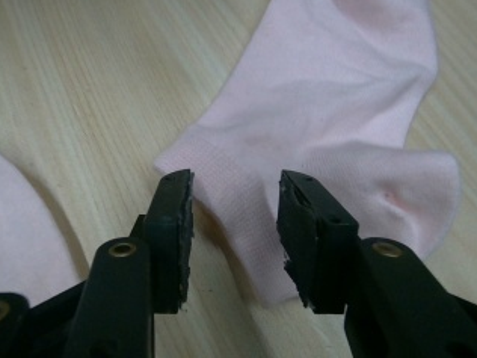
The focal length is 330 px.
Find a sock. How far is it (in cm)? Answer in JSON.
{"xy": [311, 111], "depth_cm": 11.5}
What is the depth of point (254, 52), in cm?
14.1
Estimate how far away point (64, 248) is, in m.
0.104
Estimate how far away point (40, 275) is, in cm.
10.1
